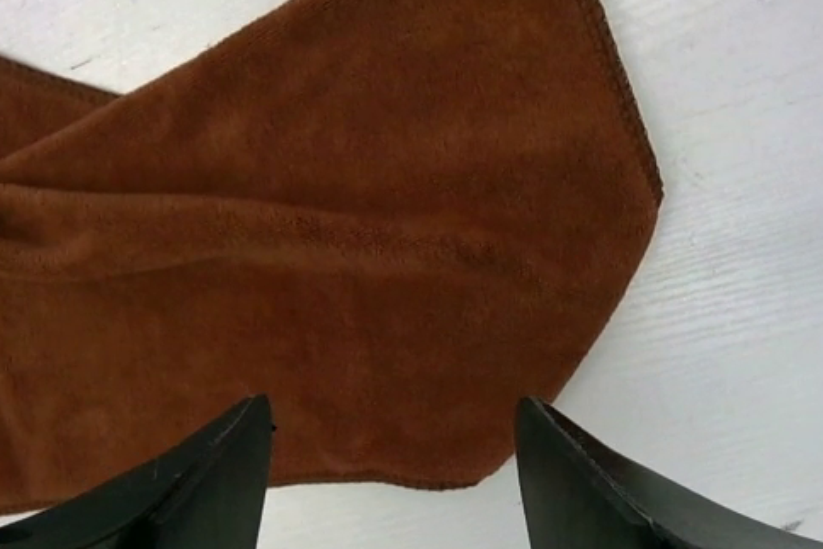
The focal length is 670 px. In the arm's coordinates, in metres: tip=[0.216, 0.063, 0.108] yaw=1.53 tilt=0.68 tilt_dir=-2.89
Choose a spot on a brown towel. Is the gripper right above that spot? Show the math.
Brown towel: at (374, 216)
Spot straight below the gripper: (453, 326)
Gap right in the image: about -0.028 m
Gap up in the image: about 0.038 m
Image right, in the arm's axes = (cos(yaw), sin(yaw)) = (cos(1.53), sin(1.53)) = (0.041, 0.999)
Image up, in the arm's axes = (-sin(yaw), cos(yaw)) = (-0.999, 0.041)
Move = gap right * image right + gap up * image up = -0.028 * (0.041, 0.999) + 0.038 * (-0.999, 0.041) = (-0.039, -0.026) m
New position = tip + move = (0.216, 0.063) + (-0.039, -0.026) = (0.177, 0.037) m
Distance to move = sqrt((-0.039)^2 + (-0.026)^2) = 0.047 m
Lined up (within 0.02 m)? 0.047 >= 0.02, so no
